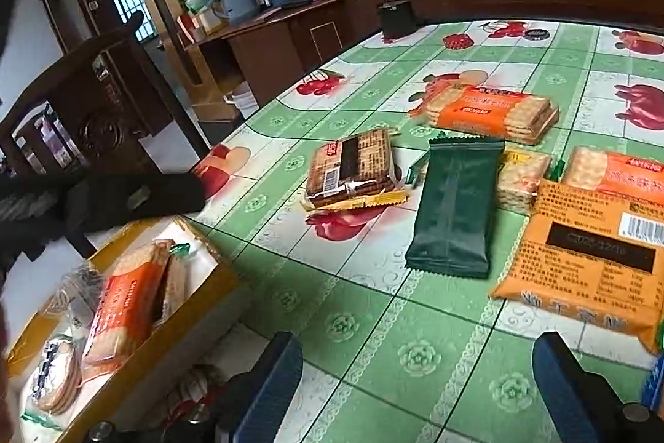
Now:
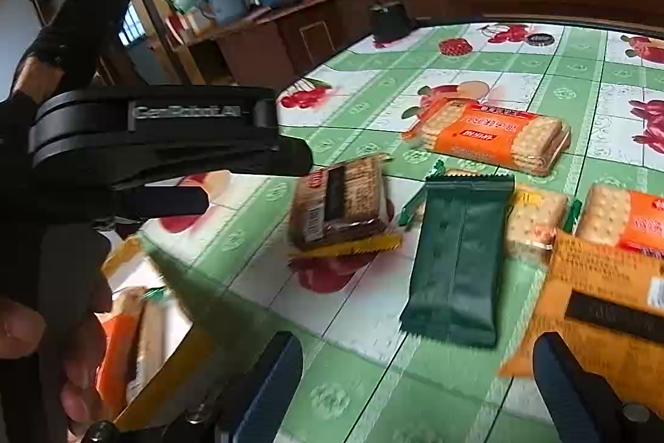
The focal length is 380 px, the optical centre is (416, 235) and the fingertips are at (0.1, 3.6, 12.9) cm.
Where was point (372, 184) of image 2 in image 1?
[382, 150]
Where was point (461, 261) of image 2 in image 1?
[458, 205]
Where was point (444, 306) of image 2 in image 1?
[443, 242]
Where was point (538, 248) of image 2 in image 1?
[525, 195]
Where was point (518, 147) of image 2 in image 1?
[510, 120]
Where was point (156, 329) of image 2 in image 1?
[180, 279]
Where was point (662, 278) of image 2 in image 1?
[631, 213]
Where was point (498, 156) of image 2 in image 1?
[493, 128]
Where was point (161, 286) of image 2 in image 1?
[187, 242]
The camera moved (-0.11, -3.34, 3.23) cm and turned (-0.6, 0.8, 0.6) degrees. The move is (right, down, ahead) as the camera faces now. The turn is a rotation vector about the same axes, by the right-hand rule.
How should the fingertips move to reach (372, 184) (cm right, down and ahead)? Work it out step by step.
In image 1: (382, 150)
Lens distortion: small
Corrected for the turn = (382, 150) rotated by (0.6, -0.8, -0.6) degrees = (376, 146)
Disparity in y = 146 - 184 = -38 px
Pixels from centre = 146 - 235 = -89 px
Depth = (focal length * move down - pixels from centre * move ahead) / disparity = (380 * (-3.34) - (-89) * 3.23) / (-38) = (-1269.2 - (-287.47)) / (-38) = -981.73 / (-38) = 25.8 cm
Right of the camera = (x - centre x) * depth / focal length = (372 - 416) * 25.8 / 380 = -3.0 cm
Down from the camera = (y - centre y) * depth / focal length = (184 - 235) * 25.8 / 380 = -3.5 cm
From the fingertips = (right, down, depth) - fingertips = (-3.0, -3.5, 25.8) - (0.1, 3.6, 12.9) = (-3.1, -7.1, 12.9) cm
Would the fingertips close on that exact spot? no
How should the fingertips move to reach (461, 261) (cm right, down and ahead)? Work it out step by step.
In image 1: (458, 205)
Lens distortion: small
Corrected for the turn = (458, 205) rotated by (0.6, -0.8, -0.6) degrees = (452, 201)
Disparity in y = 201 - 261 = -60 px
Pixels from centre = 201 - 235 = -34 px
Depth = (focal length * move down - pixels from centre * move ahead) / disparity = (380 * (-3.34) - (-34) * 3.23) / (-60) = (-1269.2 - (-109.82)) / (-60) = -1159.38 / (-60) = 19.3 cm
Right of the camera = (x - centre x) * depth / focal length = (461 - 416) * 19.3 / 380 = 2.3 cm
Down from the camera = (y - centre y) * depth / focal length = (261 - 235) * 19.3 / 380 = 1.3 cm
From the fingertips = (right, down, depth) - fingertips = (2.3, 1.3, 19.3) - (0.1, 3.6, 12.9) = (2.2, -2.3, 6.4) cm
Would the fingertips close on that exact spot? no
